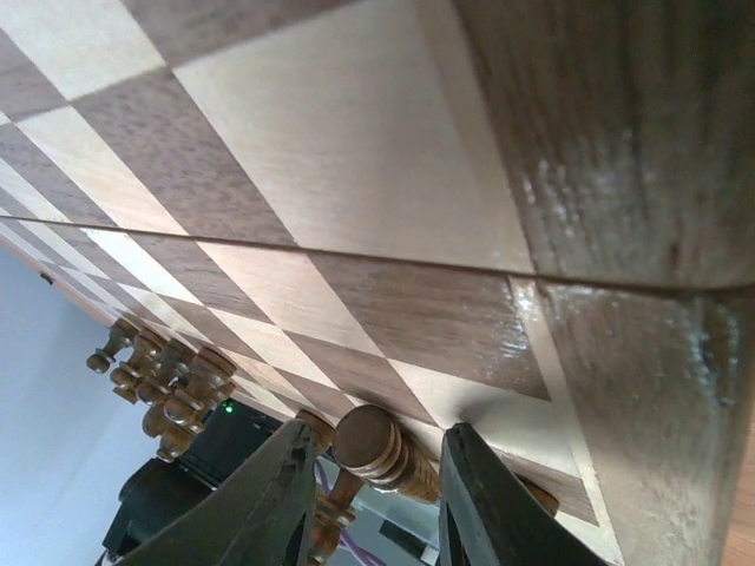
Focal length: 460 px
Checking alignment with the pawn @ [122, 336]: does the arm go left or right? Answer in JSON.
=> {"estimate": "left"}
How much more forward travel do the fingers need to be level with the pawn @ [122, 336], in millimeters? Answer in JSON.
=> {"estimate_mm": 121}
